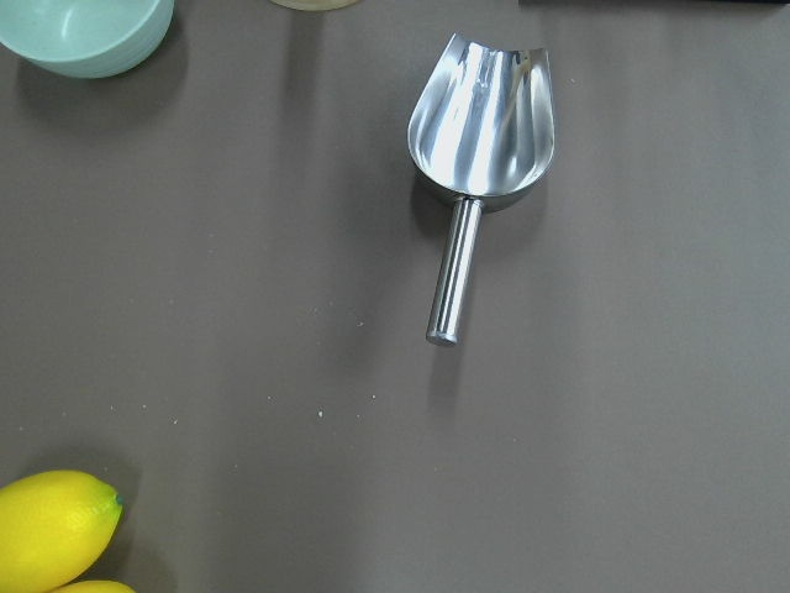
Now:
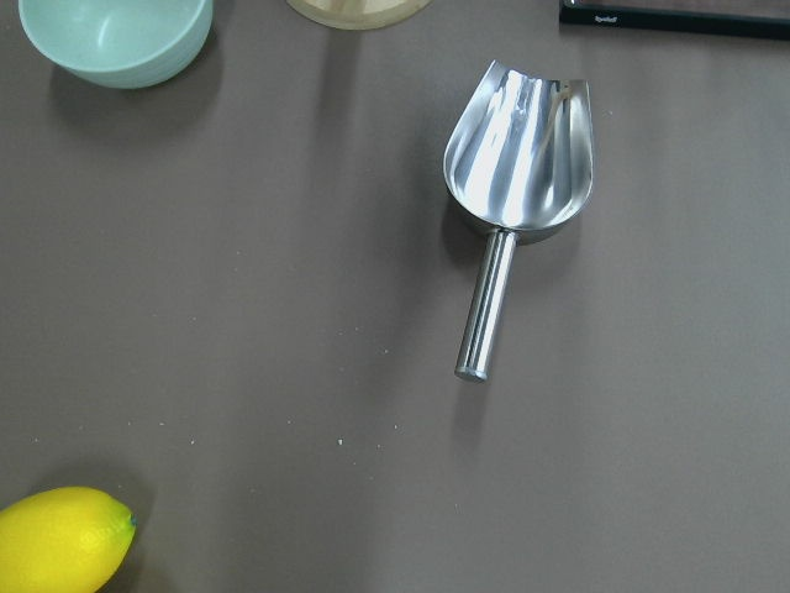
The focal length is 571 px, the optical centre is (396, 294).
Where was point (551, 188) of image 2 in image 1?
[514, 156]
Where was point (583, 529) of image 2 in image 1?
[559, 485]
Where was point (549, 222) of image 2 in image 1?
[514, 189]
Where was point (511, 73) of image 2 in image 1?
[472, 46]
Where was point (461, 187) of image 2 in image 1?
[426, 159]
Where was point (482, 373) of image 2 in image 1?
[451, 336]
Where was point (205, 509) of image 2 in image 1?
[190, 486]
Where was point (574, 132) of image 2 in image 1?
[536, 101]
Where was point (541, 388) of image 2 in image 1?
[514, 352]
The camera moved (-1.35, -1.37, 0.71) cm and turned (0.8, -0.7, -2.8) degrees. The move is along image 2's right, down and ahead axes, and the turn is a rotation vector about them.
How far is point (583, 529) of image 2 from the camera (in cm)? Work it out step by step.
Match in image 1: (559, 485)
Lens distortion: small
With the camera's turn undone = (559, 485) rotated by (-0.8, 0.7, 2.8) degrees = (558, 503)
Disparity in y = 503 - 529 = -26 px
Pixels from centre = 503 - 294 = 209 px
Depth = (focal length * move down - pixels from centre * move ahead) / disparity = (571 * (-1.37) - 209 * 0.71) / (-26) = (-782.27 - 148.39) / (-26) = -930.66 / (-26) = 35.8 cm
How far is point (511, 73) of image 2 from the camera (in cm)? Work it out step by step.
Match in image 1: (472, 46)
Lens distortion: small
With the camera's turn undone = (472, 46) rotated by (-0.8, 0.7, 2.8) degrees = (490, 59)
Disparity in x = 490 - 511 = -21 px
Pixels from centre = 490 - 396 = 94 px
Depth = (focal length * move right - pixels from centre * move ahead) / disparity = (571 * (-1.35) - 94 * 0.71) / (-21) = (-770.85 - 66.74) / (-21) = -837.59 / (-21) = 39.9 cm
